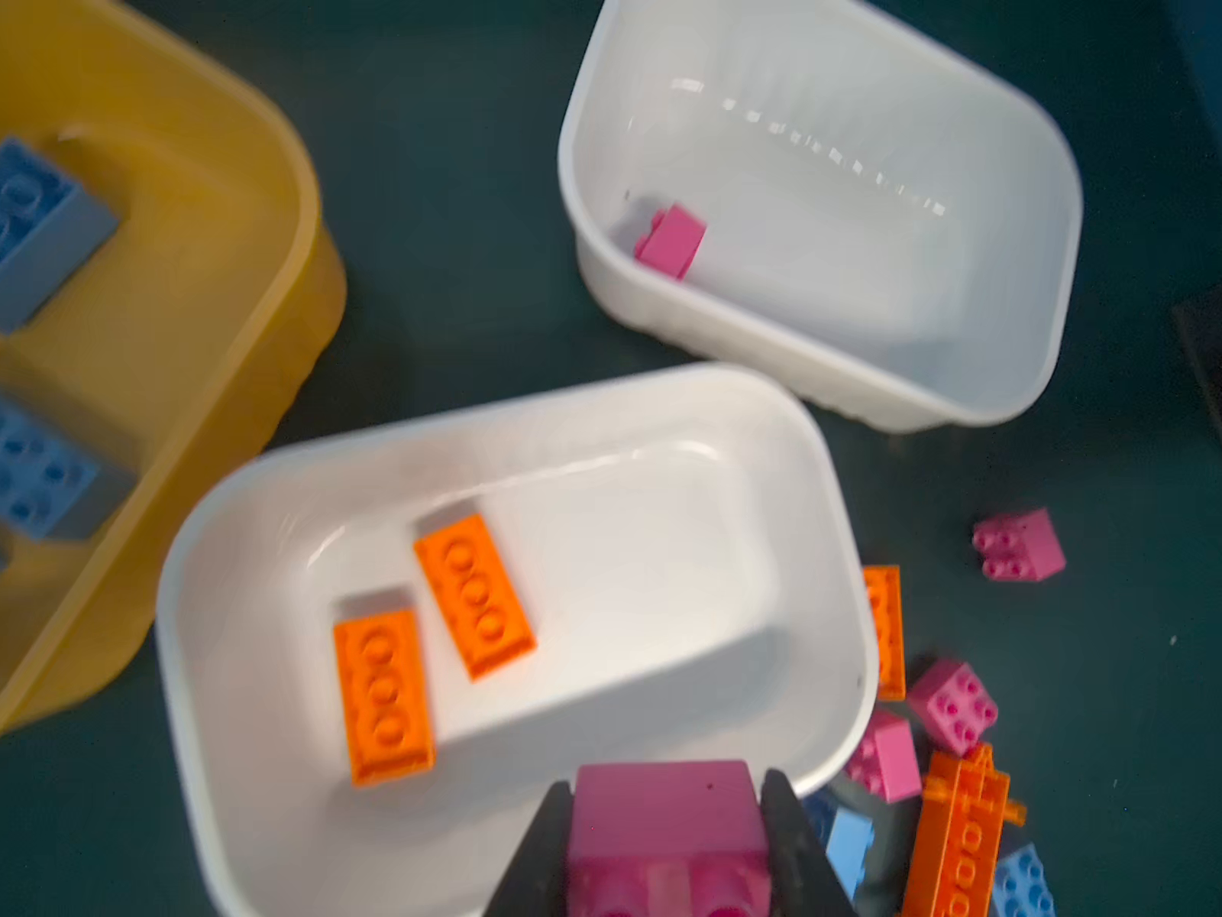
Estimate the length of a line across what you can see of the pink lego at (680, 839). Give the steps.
Physical span: about 2.9 cm
Edges: (570, 839), (766, 839)
Apparent span = 766 - 570 = 196 px
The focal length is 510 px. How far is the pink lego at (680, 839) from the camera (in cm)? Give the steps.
Depth = focal length * physical span / apparent span = 510 * 2.9 / 196 = 7.5 cm
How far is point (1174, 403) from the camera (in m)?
0.340
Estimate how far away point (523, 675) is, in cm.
24.1
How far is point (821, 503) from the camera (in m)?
0.216
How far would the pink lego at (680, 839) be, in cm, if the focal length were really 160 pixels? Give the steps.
Depth = focal length * physical span / apparent span = 160 * 2.9 / 196 = 2.4 cm
